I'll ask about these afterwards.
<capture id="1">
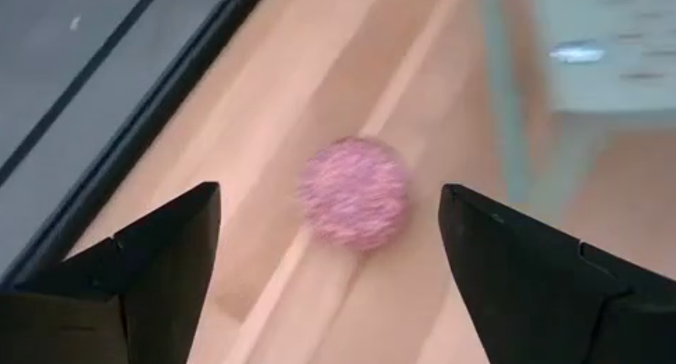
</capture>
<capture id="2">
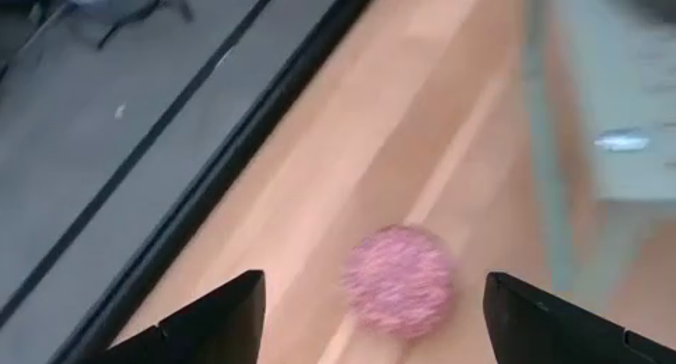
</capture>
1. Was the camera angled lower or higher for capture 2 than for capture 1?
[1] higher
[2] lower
[1]
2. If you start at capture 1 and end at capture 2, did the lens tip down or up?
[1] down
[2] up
[2]
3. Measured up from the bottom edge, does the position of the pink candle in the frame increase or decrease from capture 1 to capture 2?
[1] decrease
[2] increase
[1]
